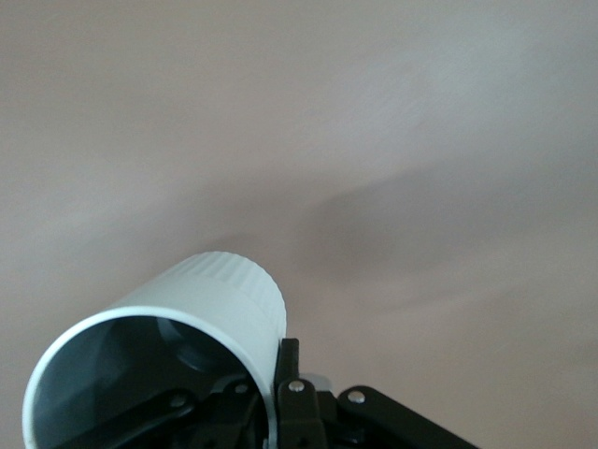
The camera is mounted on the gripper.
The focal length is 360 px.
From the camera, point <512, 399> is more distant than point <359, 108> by 44 millimeters.
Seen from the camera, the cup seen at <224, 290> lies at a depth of 140 millimeters.
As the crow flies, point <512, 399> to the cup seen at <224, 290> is 317 millimeters.
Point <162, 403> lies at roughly 108 millimeters from the camera.
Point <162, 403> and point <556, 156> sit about 313 millimeters from each other.
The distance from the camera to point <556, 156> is 278 millimeters.
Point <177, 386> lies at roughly 183 millimeters from the camera.
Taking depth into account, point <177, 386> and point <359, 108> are 225 millimeters apart.
